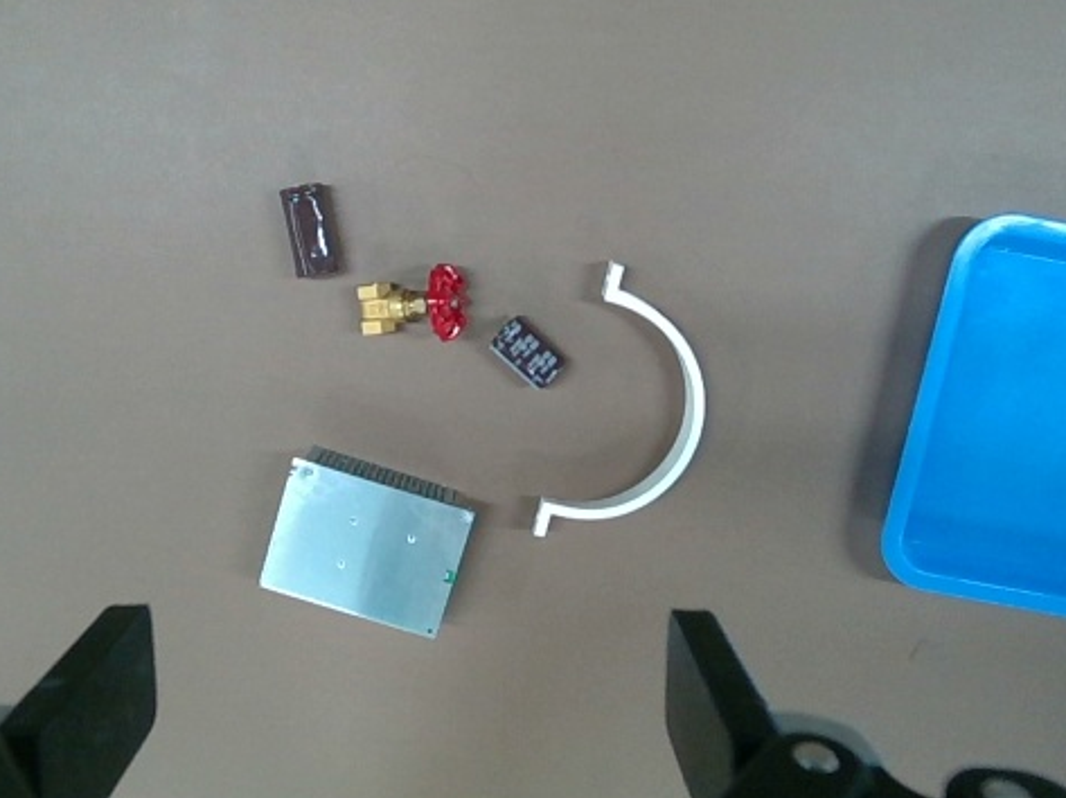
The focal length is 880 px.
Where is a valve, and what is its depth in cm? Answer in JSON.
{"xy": [391, 305], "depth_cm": 59.6}
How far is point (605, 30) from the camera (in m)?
0.590
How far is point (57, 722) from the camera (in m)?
0.116
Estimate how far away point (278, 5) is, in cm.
59.5
